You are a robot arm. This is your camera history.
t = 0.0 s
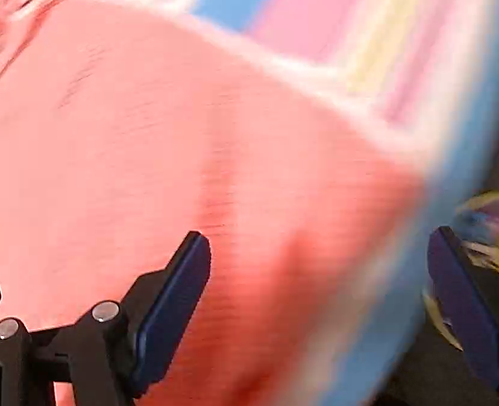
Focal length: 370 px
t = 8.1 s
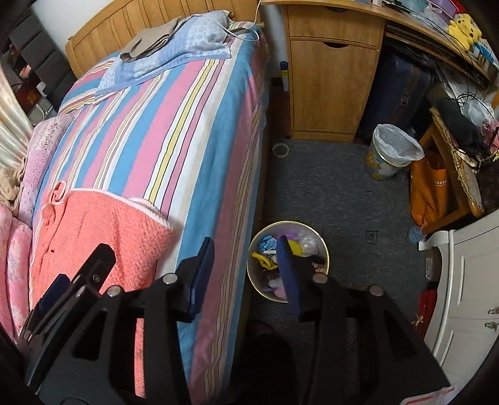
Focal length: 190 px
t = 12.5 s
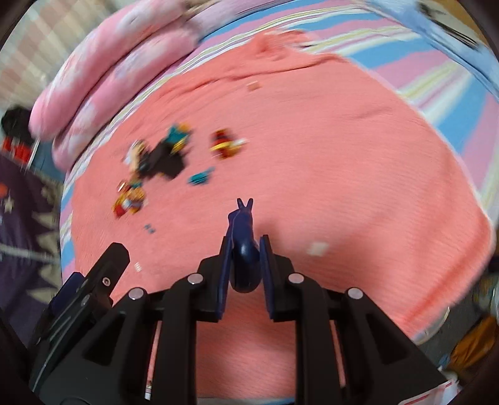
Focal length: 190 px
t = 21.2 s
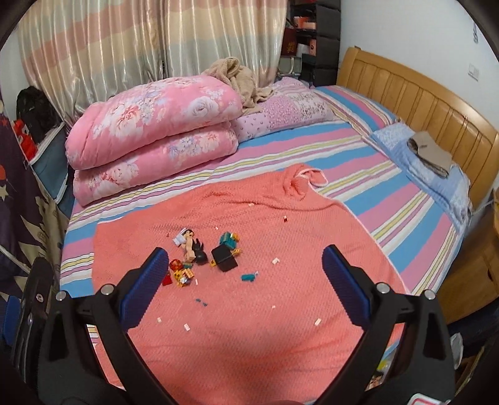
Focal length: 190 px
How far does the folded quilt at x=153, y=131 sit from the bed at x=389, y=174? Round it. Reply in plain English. About 97 cm apart.
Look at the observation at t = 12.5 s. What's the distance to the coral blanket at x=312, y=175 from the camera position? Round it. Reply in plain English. The camera is 23 cm from the coral blanket at x=312, y=175.
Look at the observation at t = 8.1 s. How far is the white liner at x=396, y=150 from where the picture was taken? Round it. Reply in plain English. The white liner at x=396, y=150 sits about 59 cm away.
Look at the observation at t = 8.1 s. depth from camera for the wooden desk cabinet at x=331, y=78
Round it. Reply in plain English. It's roughly 58 cm from the lens.
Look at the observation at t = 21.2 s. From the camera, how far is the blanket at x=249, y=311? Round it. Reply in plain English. Around 37 cm.
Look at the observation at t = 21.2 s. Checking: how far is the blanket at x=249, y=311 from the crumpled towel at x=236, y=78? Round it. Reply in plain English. Roughly 90 cm in a straight line.
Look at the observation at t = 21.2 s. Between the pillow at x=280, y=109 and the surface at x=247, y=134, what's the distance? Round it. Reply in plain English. Just about 22 cm.
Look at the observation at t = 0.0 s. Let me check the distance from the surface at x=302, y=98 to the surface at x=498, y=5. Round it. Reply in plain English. 18 cm or so.
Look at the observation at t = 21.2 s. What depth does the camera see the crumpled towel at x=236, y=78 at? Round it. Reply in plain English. I'd say 77 cm.
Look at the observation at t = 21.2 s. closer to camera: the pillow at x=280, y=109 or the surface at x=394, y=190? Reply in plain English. The surface at x=394, y=190 is closer.
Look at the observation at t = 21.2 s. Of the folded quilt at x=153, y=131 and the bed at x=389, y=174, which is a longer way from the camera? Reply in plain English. The bed is the farther one.
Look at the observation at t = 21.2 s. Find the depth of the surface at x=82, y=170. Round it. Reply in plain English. It's roughly 54 cm from the lens.
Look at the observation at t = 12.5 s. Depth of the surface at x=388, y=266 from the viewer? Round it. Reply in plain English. 16 cm from the camera.
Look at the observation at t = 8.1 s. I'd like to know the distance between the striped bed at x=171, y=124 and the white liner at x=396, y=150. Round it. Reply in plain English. Around 80 cm.
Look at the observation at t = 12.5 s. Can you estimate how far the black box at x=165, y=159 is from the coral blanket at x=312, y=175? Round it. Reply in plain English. roughly 22 cm
